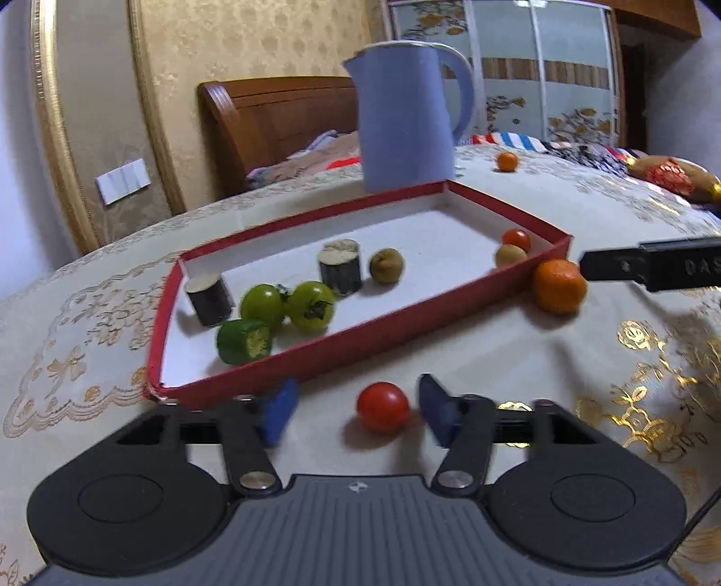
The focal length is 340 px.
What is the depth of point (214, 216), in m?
0.53
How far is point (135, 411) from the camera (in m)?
0.18
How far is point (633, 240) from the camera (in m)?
0.28
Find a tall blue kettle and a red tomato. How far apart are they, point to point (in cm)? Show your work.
Tall blue kettle: at (406, 137), depth ≈ 43.2 cm
Red tomato: at (381, 405), depth ≈ 15.0 cm
Difference across the image ≈ 28.3 cm
Depth difference = 43.2 - 15.0 = 28.2 cm
Total distance = sqrt(difference across the image^2 + depth difference^2) = sqrt(28.3^2 + 28.2^2) = 40.0 cm
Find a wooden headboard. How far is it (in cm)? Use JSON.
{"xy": [259, 121], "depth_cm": 120.4}
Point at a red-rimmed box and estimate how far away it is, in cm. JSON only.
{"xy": [446, 228], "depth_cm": 34.2}
